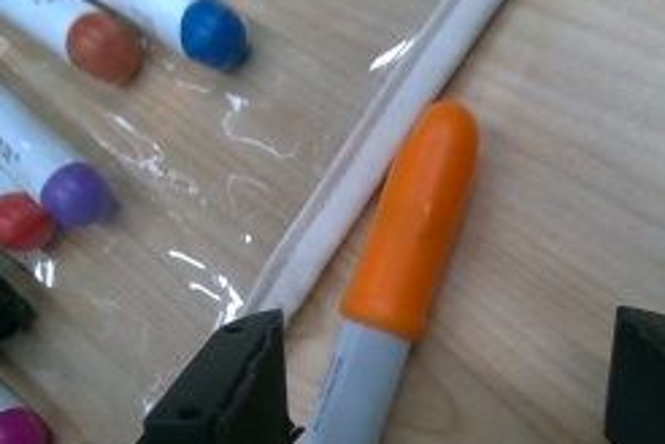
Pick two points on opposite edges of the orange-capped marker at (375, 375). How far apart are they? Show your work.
Physical size: about 1.3 cm
Endpoints: (335, 362), (399, 383)
Apparent size = sqrt((399 - 335)^2 + (383 - 362)^2) = 67 px
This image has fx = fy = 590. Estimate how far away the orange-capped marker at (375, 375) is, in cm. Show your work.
Depth = focal length * physical size / apparent size = 590 * 1.3 / 67 = 11.4 cm
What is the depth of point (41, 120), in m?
0.157
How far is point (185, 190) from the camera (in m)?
0.144
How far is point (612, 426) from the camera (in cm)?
11.2
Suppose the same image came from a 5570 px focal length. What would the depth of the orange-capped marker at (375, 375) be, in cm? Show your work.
Depth = focal length * physical size / apparent size = 5570 * 1.3 / 67 = 108.1 cm
